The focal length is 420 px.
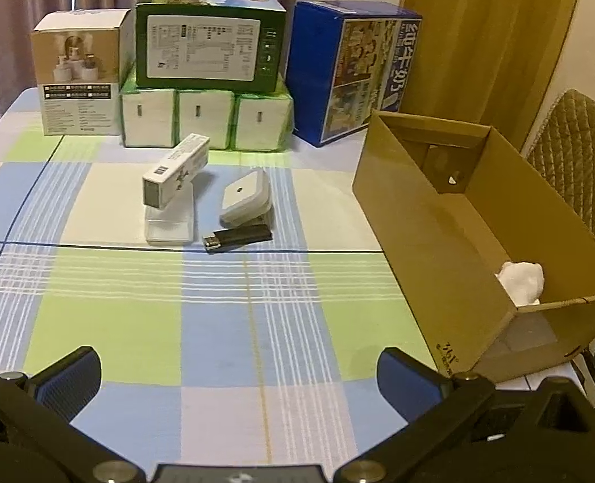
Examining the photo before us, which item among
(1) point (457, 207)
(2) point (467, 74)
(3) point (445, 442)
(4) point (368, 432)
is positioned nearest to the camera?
(3) point (445, 442)

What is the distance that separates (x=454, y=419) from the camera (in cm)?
7.7

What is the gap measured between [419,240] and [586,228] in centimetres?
22.5

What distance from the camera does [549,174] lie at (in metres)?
0.910

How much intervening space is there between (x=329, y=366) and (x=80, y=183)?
398 mm

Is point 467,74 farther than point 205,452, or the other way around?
point 467,74

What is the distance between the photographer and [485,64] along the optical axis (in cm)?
87.3

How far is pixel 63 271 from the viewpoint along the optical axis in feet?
1.332

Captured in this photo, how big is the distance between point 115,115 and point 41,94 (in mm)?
127

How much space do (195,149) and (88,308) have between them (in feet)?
0.756

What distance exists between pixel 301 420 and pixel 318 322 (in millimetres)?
113

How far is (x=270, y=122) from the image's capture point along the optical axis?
617 millimetres

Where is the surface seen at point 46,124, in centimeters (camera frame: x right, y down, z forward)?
(-39.2, -19.0, 57.0)

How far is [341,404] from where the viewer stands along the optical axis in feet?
1.180

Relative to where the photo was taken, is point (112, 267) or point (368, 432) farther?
point (112, 267)

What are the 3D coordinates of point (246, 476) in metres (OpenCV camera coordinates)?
(-0.007, 0.037, 0.059)

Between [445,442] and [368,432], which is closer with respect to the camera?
[445,442]

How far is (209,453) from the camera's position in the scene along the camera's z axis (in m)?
0.301

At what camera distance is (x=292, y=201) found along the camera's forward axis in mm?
573

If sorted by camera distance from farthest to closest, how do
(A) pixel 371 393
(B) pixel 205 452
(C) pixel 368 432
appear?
(A) pixel 371 393, (C) pixel 368 432, (B) pixel 205 452

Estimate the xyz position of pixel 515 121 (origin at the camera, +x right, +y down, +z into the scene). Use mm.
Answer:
(604, -322, 1018)

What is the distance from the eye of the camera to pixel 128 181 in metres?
0.536

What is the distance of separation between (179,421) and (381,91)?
2.156 ft
